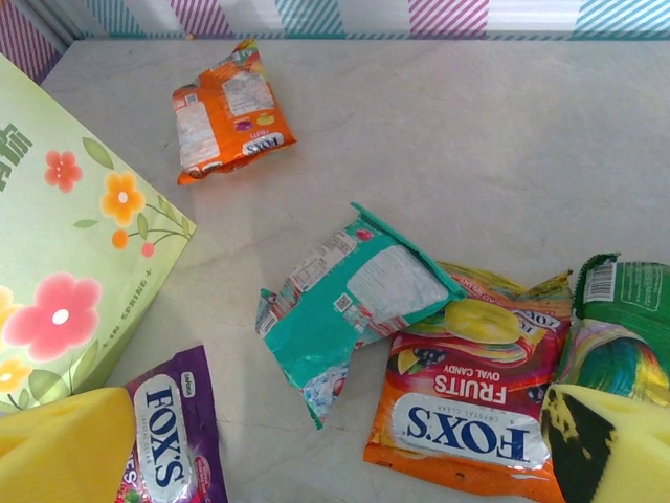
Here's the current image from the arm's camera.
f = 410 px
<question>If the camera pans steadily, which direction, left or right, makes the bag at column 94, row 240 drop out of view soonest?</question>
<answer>right</answer>
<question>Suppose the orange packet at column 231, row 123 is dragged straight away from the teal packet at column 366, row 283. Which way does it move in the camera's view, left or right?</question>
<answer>left</answer>
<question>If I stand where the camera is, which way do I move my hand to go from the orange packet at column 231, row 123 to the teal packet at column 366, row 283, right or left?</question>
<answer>right</answer>
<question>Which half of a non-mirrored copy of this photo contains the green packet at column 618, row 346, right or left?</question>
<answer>right</answer>
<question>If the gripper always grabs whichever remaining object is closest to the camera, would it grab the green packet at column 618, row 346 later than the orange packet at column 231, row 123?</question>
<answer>no</answer>
